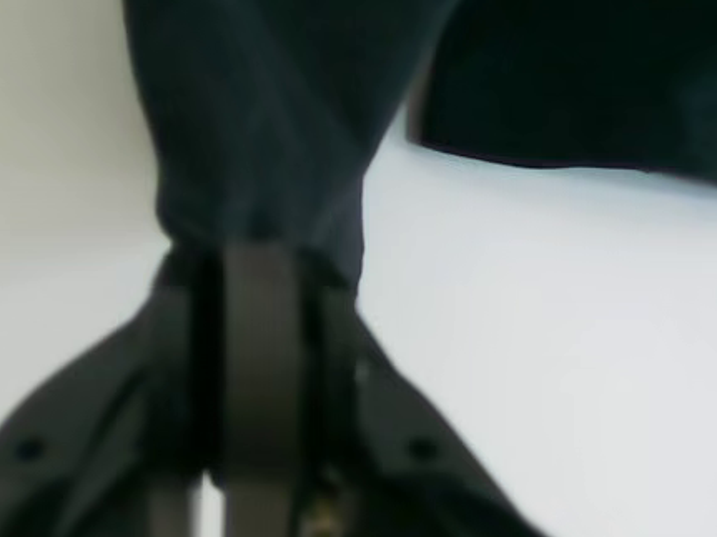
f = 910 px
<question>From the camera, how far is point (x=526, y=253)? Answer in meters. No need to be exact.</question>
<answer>The camera is 0.26 meters from point (x=526, y=253).</answer>
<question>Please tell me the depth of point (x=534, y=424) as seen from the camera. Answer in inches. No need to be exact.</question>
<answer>About 10 inches.</answer>
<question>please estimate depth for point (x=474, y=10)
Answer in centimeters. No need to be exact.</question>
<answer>Its depth is about 27 centimeters.</answer>
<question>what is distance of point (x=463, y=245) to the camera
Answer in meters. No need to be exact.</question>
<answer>Estimated at 0.26 meters.</answer>
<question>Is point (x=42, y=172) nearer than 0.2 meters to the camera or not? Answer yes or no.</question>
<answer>No</answer>
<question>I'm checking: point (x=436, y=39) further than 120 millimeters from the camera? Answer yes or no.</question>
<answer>Yes</answer>
